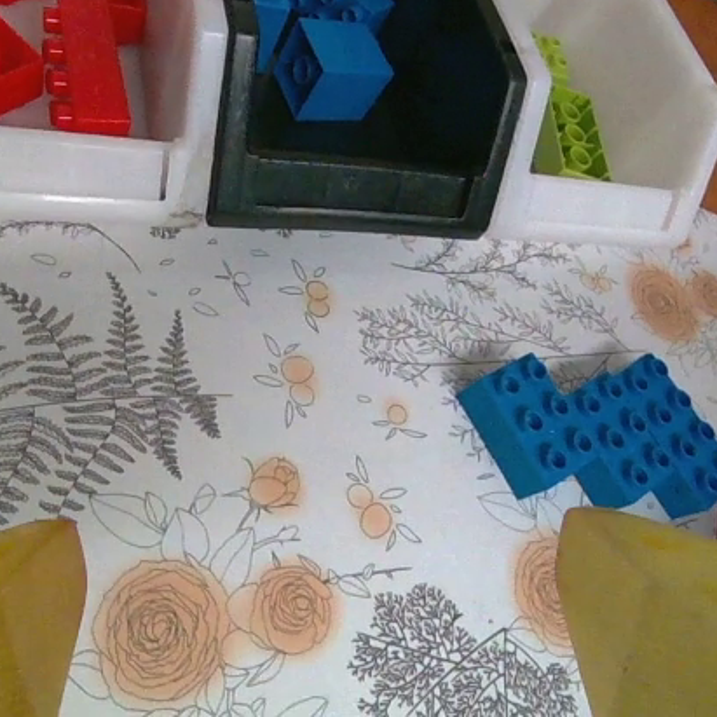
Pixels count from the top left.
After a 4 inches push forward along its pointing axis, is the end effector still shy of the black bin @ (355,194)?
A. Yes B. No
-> A
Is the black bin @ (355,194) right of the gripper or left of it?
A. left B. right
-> B
